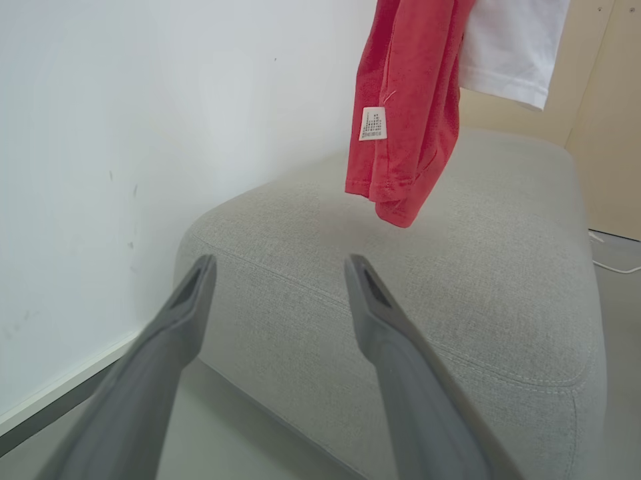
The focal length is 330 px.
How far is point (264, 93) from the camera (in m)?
0.704
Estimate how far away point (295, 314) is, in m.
0.379
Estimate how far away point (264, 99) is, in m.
0.711
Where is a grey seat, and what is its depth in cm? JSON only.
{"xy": [486, 271], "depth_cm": 36.4}
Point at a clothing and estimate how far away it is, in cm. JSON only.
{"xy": [513, 34], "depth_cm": 26.5}
